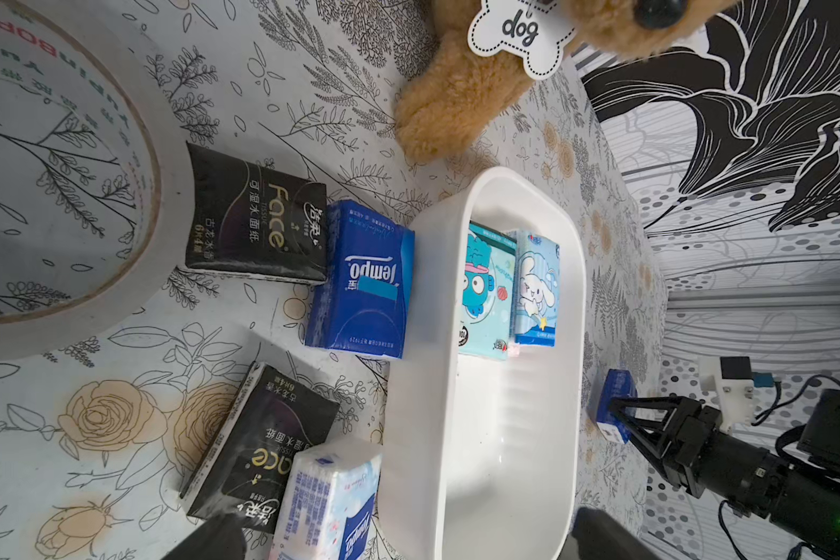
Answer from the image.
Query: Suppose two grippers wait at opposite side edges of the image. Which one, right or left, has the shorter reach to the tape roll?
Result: left
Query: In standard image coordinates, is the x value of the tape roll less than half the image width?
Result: yes
